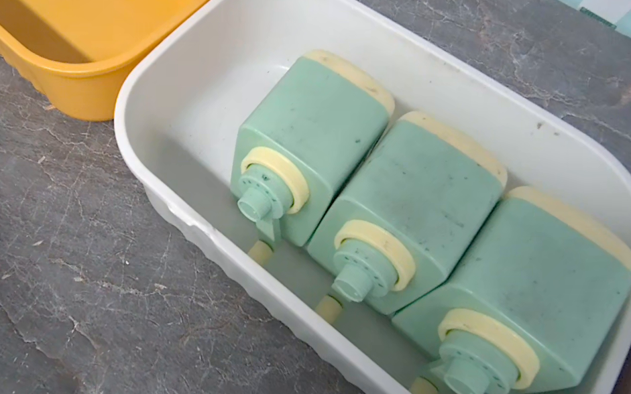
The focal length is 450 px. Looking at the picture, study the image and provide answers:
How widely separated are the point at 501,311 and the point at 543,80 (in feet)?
0.792

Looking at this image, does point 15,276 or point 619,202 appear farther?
point 619,202

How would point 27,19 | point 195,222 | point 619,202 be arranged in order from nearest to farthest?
point 195,222, point 619,202, point 27,19

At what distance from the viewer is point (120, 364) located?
223 millimetres

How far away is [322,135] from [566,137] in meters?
0.133

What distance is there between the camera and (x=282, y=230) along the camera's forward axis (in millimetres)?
258

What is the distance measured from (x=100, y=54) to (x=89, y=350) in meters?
0.194

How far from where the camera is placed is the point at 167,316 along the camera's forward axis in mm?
242

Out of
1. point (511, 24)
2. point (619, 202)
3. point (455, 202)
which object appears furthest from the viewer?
point (511, 24)

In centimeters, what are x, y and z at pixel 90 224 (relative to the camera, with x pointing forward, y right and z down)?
(24.9, -13.6, 1.6)

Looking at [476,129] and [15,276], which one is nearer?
[15,276]

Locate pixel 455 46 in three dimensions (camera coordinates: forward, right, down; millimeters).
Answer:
(390, 99, -108)

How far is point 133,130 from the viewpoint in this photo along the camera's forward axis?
0.729ft

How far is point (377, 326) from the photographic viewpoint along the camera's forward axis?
26.9cm

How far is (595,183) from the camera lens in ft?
0.912

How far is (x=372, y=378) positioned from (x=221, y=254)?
79mm

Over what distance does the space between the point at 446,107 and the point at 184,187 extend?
0.532 ft

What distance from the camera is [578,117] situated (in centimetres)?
38.6

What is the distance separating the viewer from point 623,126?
1.287 ft

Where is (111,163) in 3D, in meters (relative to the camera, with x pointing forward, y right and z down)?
(0.270, -0.132, -0.021)

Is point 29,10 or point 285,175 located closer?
point 285,175

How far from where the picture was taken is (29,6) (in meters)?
0.301

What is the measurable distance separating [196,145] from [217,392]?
0.470 feet
